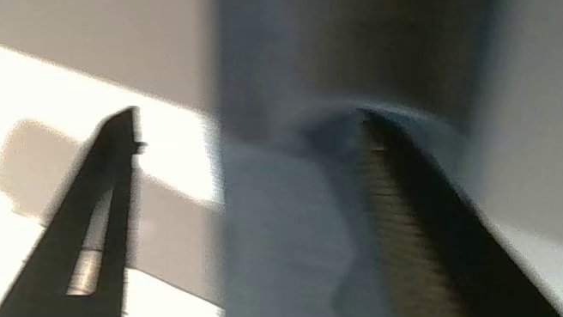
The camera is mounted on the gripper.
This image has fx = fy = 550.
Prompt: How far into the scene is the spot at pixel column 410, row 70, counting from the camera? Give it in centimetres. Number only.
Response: 18.7

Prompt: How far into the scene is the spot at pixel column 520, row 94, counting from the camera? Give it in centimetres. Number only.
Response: 20.0

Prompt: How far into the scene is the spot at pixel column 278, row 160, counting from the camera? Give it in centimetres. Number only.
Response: 20.4

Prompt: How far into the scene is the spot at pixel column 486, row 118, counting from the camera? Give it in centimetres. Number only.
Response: 20.1

